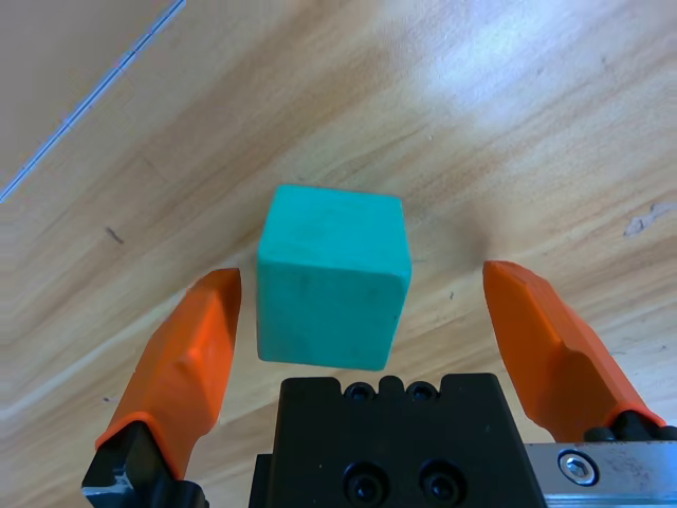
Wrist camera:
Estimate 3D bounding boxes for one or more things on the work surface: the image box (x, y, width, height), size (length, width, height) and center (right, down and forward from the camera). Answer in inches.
- teal cube: [257, 185, 154, 185], [1.6, 1.5, 1.6], [-0.1, 0.2, 5.2] in

